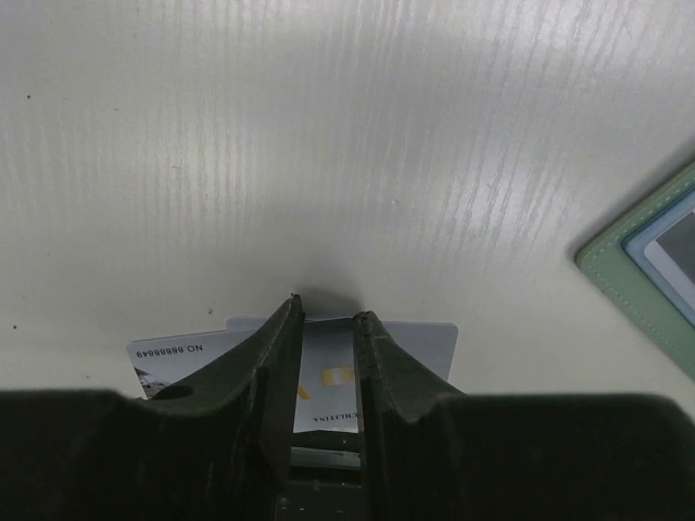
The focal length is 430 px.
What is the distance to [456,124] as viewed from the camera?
124 millimetres

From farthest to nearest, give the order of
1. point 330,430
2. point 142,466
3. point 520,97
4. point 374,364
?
1. point 330,430
2. point 520,97
3. point 374,364
4. point 142,466

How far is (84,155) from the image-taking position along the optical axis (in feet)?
0.40

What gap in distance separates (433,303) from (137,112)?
0.11m

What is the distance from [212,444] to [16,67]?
0.391 ft

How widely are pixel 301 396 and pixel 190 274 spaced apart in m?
0.07

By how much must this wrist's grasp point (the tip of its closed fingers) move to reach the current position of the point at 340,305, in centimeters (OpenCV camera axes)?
(0.3, -0.5, 0.1)

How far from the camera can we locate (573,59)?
11.7 cm

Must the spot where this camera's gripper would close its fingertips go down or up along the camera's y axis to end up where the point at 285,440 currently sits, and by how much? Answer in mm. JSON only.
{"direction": "down", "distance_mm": 27}

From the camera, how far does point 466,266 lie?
14.5cm

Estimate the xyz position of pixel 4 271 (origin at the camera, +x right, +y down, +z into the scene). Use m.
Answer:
(-0.114, 0.002, 0.138)

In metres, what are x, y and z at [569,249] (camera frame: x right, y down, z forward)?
(0.074, -0.006, 0.143)

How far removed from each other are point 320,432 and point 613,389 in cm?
12.3

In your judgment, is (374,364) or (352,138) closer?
(374,364)

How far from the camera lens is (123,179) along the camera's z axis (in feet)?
0.42

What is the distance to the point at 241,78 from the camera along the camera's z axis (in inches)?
4.56

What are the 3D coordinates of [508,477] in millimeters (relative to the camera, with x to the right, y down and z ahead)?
(11, 15, 30)

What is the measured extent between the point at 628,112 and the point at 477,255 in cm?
6.1

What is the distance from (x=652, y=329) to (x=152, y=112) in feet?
0.60

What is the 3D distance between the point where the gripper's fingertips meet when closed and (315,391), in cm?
3.6

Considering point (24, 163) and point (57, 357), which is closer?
point (24, 163)

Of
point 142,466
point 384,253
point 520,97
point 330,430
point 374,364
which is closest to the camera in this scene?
point 142,466

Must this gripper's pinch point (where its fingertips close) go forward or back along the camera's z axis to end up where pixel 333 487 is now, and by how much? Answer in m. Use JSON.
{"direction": "forward", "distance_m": 0.047}

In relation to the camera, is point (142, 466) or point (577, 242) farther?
point (577, 242)

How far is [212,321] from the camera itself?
0.494ft

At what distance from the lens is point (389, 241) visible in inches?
5.49

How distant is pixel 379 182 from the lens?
13.1cm
